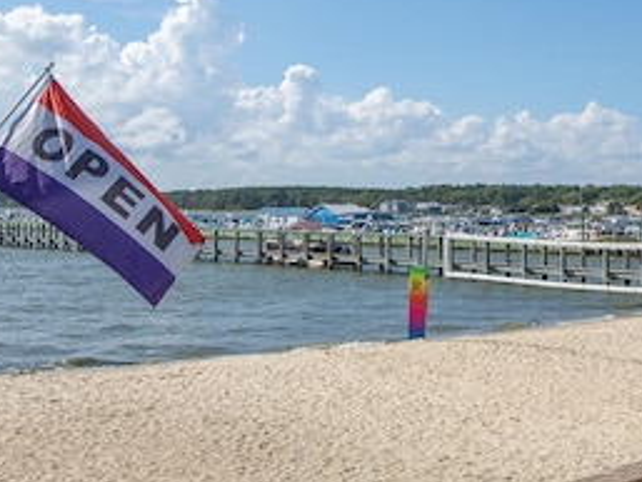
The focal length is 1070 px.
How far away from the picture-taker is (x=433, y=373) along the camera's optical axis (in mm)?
16109

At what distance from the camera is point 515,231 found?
67.2m

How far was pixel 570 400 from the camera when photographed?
13.4 metres

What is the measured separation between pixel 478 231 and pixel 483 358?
44.7m

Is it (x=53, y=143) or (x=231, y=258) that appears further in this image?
(x=231, y=258)

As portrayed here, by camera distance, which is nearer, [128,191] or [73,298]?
[128,191]

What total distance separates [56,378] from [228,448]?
545 cm

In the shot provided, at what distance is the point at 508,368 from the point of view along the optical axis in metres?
16.5

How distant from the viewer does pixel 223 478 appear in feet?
32.5

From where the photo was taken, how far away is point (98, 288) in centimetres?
4383

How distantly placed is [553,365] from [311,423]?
569 centimetres

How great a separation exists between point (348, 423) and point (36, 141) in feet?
19.3

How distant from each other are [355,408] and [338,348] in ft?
20.6

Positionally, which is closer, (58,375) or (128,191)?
(128,191)

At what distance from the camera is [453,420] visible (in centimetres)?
1228

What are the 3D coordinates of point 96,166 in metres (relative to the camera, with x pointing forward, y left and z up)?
(7.65, 1.57, 0.53)

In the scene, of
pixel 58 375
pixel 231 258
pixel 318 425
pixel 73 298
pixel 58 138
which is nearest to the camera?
pixel 58 138

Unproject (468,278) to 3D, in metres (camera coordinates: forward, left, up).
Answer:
(46.42, -6.43, -1.62)

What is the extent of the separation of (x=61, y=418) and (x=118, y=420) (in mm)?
699

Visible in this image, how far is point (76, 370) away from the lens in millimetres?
16771

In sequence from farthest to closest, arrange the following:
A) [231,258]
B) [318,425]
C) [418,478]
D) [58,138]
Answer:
[231,258]
[318,425]
[418,478]
[58,138]

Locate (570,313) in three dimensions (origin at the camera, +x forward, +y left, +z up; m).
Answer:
(31.52, -7.41, -2.14)

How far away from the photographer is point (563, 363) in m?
17.0
